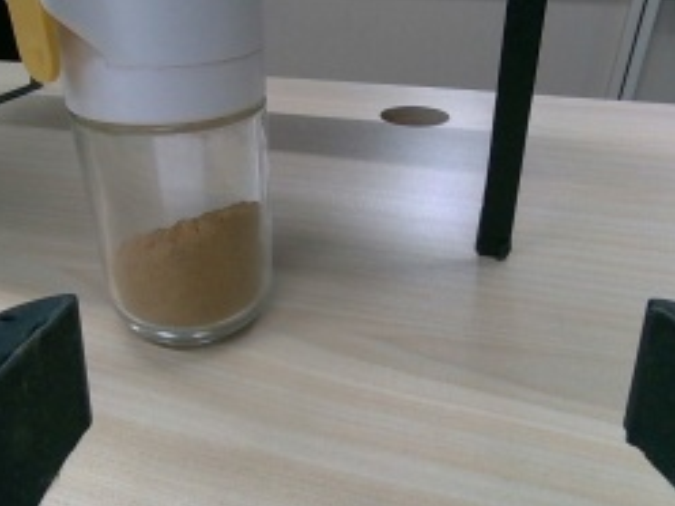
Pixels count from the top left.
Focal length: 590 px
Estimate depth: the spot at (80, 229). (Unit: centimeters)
31.3 centimeters
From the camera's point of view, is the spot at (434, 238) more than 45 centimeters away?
no
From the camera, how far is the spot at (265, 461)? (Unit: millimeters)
176 millimeters
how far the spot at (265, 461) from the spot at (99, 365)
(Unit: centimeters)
7.8 centimeters
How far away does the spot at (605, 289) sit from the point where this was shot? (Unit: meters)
0.271 meters
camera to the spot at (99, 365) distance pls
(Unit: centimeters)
21.2 centimeters
